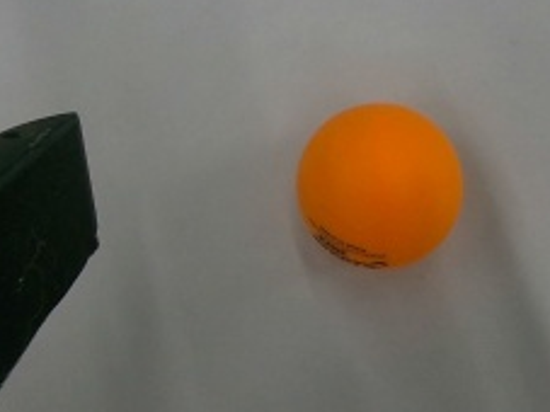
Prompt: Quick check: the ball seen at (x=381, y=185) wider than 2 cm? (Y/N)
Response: Y.

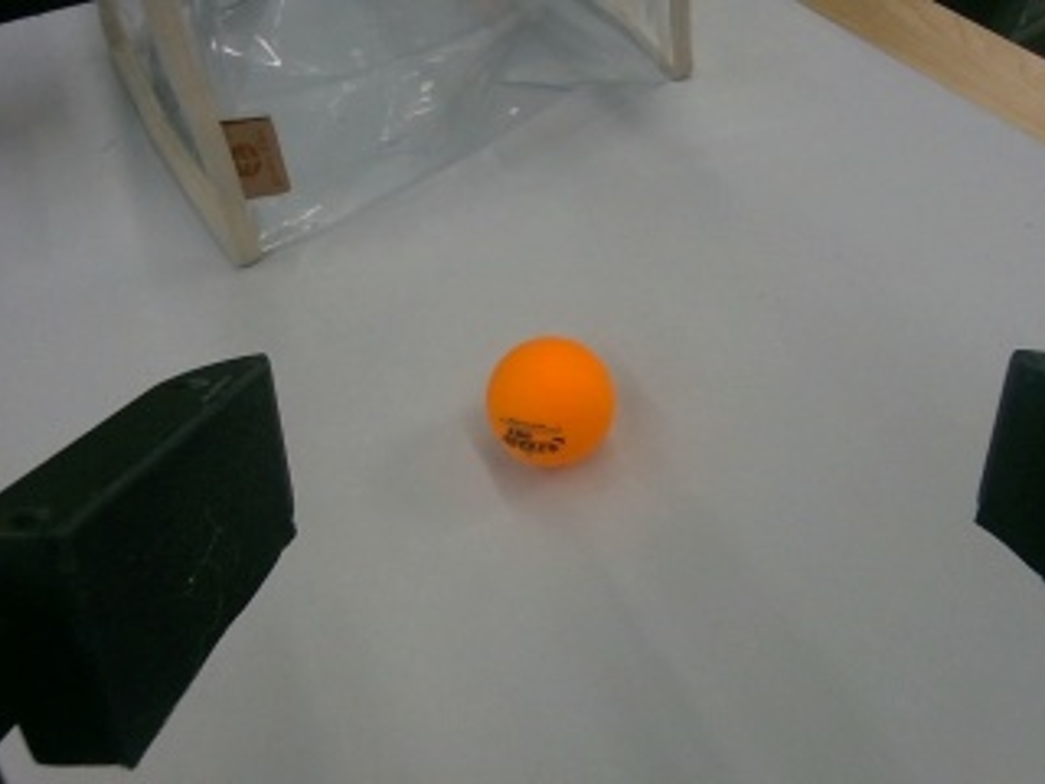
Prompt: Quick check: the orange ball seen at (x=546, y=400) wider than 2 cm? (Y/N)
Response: Y.

